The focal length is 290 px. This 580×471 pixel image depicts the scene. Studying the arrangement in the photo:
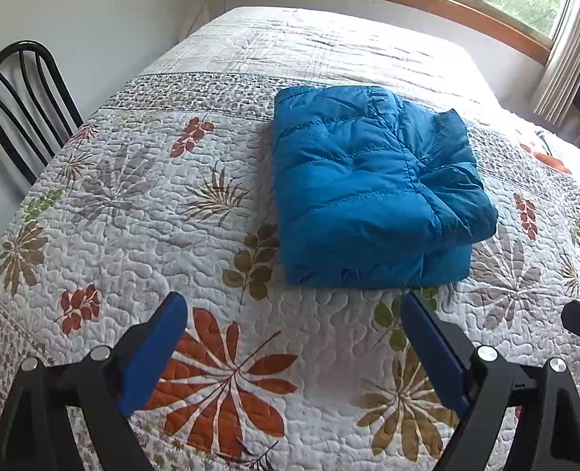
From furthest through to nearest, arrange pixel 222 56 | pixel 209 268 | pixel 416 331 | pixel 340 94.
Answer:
pixel 222 56, pixel 340 94, pixel 209 268, pixel 416 331

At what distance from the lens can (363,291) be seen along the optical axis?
309 millimetres

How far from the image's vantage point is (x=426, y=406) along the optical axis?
0.779 feet

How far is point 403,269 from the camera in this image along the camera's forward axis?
283 millimetres

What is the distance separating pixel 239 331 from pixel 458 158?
1.024 ft

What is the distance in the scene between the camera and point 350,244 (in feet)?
0.806

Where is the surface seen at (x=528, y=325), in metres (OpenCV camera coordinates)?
(0.325, 0.129, 0.276)

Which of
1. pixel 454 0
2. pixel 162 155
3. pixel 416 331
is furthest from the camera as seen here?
pixel 454 0

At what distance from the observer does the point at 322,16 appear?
0.841 m

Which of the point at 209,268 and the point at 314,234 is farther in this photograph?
the point at 209,268

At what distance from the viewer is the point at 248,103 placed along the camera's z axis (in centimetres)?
48.4

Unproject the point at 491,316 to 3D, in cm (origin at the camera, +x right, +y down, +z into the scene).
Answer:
(25.4, 10.7, 28.6)

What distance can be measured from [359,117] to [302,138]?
0.082 metres

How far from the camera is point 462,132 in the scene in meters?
0.294

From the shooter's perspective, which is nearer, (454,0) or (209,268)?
(209,268)

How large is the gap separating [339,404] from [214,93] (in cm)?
55.7

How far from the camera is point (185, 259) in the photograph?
0.323 meters

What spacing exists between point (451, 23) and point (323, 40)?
128.2cm

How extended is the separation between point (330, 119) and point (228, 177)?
0.531 feet

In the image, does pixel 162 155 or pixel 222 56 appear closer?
pixel 162 155

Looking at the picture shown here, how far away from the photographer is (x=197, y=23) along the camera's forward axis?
1437 millimetres

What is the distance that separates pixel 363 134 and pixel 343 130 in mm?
24

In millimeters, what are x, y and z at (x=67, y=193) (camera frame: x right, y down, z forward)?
(-385, -67, 379)
